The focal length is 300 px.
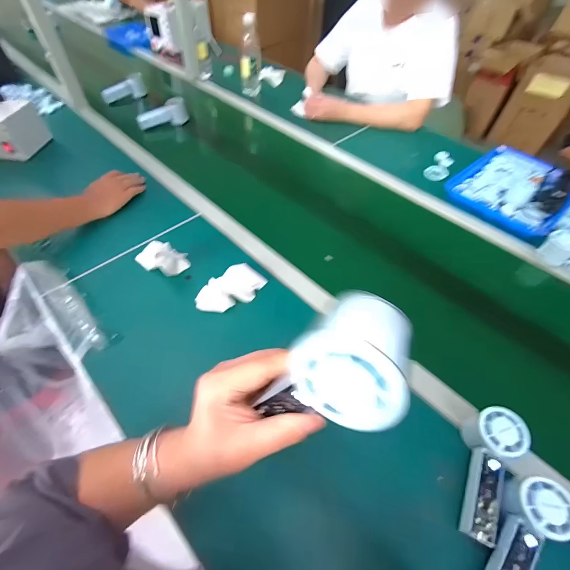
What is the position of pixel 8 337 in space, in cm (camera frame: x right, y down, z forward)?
(-56.1, 10.6, 60.8)

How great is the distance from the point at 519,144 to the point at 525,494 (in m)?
2.661

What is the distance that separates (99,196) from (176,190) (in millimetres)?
164

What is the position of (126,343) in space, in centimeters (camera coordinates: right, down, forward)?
(-26.0, 9.5, 49.0)

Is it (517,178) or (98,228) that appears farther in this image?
(517,178)

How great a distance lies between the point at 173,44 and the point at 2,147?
972 millimetres

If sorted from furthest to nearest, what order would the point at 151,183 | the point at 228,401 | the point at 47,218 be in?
the point at 151,183 → the point at 47,218 → the point at 228,401

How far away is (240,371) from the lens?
0.205 meters

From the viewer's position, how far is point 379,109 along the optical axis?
0.993 m

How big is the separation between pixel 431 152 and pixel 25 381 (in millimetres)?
1223

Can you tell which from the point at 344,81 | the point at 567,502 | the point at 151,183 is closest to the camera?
the point at 567,502

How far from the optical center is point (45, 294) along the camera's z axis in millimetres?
540

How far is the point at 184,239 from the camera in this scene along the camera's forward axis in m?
0.643

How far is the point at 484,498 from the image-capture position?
0.361 metres

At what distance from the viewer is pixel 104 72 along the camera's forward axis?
188.3 cm

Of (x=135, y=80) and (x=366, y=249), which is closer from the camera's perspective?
(x=366, y=249)

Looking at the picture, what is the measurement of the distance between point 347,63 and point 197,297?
1136 millimetres

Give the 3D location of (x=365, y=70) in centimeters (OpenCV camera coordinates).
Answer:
(29.7, -79.1, 110.2)

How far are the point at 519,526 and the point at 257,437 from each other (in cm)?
35.4

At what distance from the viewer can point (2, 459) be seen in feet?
2.070

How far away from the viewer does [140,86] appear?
108.1cm

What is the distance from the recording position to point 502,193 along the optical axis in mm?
773

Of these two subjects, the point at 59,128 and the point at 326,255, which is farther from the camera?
the point at 59,128
